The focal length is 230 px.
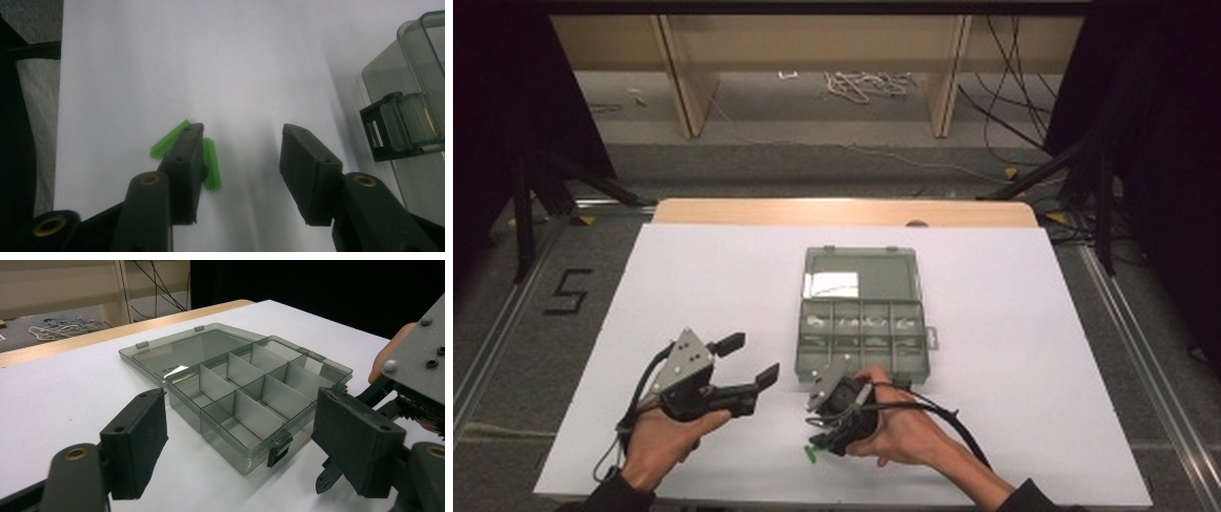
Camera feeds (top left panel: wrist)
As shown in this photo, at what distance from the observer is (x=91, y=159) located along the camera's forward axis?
11.6 cm

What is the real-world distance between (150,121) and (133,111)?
11 millimetres

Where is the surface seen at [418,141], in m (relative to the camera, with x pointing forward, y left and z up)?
(0.085, -0.074, -0.005)

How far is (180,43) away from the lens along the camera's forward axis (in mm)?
131

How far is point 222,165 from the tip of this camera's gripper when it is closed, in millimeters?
14

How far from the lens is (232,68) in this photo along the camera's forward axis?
0.127m

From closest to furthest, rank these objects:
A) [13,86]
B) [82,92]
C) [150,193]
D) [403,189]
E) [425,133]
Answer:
[150,193], [425,133], [403,189], [82,92], [13,86]

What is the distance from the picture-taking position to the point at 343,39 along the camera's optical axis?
13.1cm

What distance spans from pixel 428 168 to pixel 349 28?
87 mm

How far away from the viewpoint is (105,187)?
11.3cm

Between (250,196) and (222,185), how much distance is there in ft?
0.047

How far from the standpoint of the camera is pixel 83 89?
0.411 feet

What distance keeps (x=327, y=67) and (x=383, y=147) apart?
0.168 ft

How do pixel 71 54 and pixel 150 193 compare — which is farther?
pixel 71 54

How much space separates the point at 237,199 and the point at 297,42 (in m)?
0.093

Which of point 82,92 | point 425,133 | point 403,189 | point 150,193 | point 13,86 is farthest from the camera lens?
point 13,86

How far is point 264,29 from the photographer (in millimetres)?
133

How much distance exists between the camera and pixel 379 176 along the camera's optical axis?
0.113 metres

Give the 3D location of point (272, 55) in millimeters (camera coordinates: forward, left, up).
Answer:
(129, -29, 41)

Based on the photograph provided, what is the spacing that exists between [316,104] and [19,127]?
8.72 inches

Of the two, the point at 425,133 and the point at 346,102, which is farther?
the point at 346,102

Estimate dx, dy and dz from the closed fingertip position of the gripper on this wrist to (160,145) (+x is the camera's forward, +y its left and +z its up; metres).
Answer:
(0.001, 0.039, -0.001)

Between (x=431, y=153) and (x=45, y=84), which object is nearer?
(x=431, y=153)

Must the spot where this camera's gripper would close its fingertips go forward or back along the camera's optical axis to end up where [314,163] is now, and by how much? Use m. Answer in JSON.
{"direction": "back", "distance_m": 0.044}

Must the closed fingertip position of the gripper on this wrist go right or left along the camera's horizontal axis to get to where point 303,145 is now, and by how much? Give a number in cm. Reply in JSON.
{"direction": "right", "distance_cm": 1.8}

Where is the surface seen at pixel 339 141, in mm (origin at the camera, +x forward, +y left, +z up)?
(117, -61, -8)

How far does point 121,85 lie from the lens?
0.126 meters
